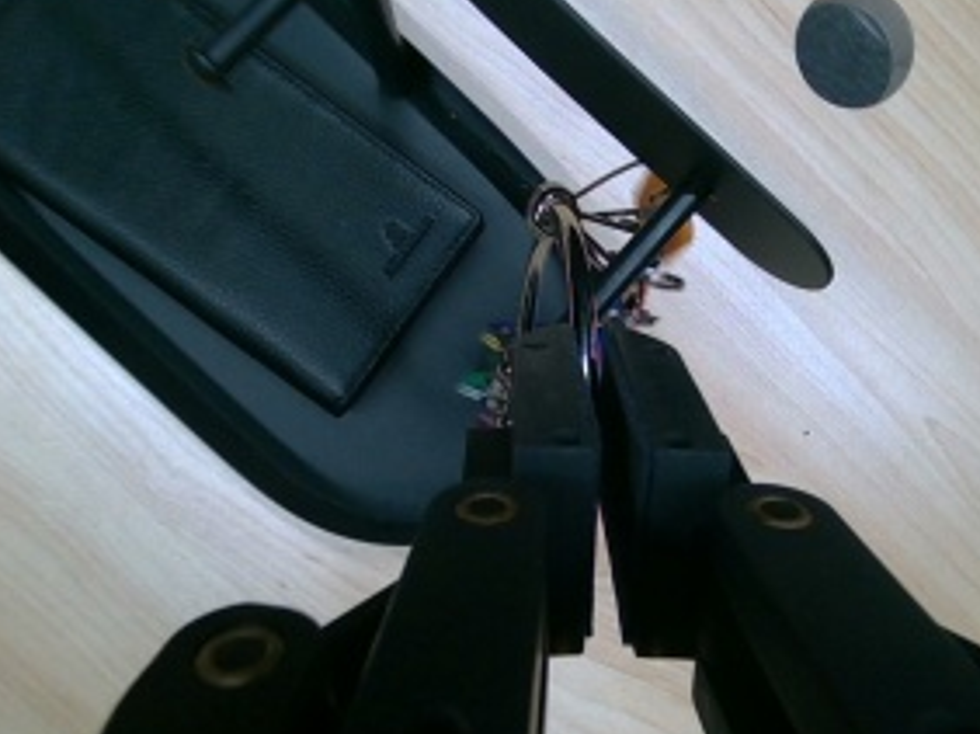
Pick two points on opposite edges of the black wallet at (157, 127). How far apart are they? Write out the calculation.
Actual span: about 18.2 cm
Endpoints: (5, 10), (409, 323)
Span in pixels = sqrt((409 - 5)^2 + (323 - 10)^2) = 511 px
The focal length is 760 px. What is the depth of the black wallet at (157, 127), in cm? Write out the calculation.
Distance from the camera = focal length * actual span / span in pixels = 760 * 18.2 / 511 = 27.1 cm
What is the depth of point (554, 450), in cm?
7.8
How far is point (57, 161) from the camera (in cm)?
27.2
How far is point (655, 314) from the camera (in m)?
0.30
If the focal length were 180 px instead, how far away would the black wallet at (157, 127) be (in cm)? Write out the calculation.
Distance from the camera = focal length * actual span / span in pixels = 180 * 18.2 / 511 = 6.4 cm
